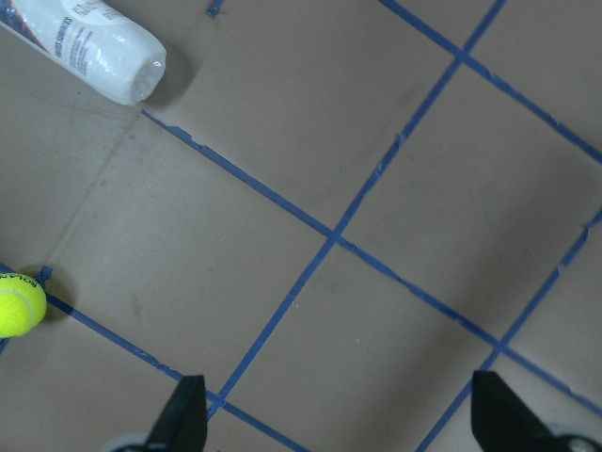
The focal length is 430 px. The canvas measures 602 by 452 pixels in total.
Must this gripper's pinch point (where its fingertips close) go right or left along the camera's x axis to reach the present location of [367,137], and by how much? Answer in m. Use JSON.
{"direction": "right", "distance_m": 0.055}

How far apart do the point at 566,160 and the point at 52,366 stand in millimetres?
632

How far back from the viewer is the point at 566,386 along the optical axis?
0.517 metres

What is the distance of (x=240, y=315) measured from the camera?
0.499m

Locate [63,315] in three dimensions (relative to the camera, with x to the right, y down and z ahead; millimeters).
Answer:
(-278, 106, 496)

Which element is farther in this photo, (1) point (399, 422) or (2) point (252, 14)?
(1) point (399, 422)

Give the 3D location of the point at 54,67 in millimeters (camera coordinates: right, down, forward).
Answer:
(-269, -166, 462)

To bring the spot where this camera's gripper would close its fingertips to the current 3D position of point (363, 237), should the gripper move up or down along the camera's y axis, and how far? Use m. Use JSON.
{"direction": "up", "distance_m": 0.043}

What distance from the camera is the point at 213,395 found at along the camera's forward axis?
0.511 m

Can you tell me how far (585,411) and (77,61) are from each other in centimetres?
67.6

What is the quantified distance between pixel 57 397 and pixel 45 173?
0.262 meters

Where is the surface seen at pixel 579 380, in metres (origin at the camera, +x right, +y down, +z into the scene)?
(0.326, 0.188, 0.516)

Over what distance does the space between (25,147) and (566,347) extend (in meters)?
0.655

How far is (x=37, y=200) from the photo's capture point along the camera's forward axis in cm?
47.9

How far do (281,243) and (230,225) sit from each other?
0.060m

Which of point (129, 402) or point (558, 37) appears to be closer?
point (558, 37)

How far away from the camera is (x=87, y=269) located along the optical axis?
19.27 inches

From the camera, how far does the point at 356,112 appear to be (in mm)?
472

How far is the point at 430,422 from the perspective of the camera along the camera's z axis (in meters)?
0.520

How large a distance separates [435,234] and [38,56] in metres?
0.473

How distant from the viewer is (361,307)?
0.500 metres

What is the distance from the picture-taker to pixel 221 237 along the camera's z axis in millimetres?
487

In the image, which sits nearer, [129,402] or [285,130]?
[285,130]

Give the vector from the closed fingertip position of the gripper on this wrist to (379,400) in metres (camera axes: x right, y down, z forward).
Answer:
(0.076, 0.150, 0.356)

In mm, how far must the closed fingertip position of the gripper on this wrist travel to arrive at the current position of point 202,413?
48
